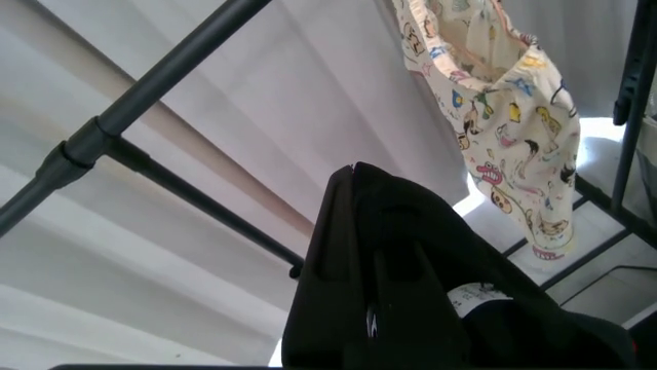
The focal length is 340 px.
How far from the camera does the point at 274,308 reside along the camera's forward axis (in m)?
1.427

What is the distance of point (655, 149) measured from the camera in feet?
2.322

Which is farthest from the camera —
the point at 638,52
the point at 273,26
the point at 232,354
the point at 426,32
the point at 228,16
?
the point at 232,354

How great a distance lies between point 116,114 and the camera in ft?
0.990

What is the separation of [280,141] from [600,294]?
101.6 centimetres

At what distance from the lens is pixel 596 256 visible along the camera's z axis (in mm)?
980

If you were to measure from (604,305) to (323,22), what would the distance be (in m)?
1.065

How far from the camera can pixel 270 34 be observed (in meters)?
0.787

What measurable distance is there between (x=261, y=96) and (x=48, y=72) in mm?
445

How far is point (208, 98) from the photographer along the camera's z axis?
0.811 m

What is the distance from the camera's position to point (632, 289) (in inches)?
35.91

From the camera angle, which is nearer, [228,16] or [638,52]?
[228,16]

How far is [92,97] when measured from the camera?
0.714 m

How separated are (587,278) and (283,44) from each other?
107.2 centimetres

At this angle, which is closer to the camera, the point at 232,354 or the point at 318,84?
the point at 318,84

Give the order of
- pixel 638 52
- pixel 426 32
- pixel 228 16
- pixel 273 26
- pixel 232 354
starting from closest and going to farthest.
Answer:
pixel 228 16, pixel 426 32, pixel 638 52, pixel 273 26, pixel 232 354

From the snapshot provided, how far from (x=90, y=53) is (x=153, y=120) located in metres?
0.180

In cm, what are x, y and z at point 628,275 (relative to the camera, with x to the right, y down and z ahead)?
(84.9, 24.4, 92.9)

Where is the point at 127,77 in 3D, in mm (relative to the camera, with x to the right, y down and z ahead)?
(-433, -244, 729)

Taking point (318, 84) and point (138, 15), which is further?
point (318, 84)

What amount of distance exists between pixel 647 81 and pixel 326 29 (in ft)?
2.135

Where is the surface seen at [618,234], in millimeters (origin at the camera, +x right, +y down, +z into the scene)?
(867, 136, 980)

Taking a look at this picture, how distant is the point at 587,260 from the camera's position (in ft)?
3.237
